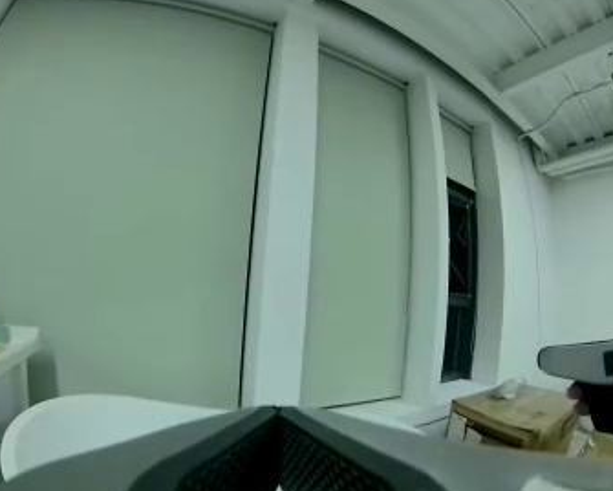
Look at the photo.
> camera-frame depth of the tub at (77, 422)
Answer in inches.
21.0 inches
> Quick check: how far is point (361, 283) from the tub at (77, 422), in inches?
51.3 inches
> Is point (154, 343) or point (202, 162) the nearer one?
point (154, 343)
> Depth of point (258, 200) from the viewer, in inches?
46.5 inches
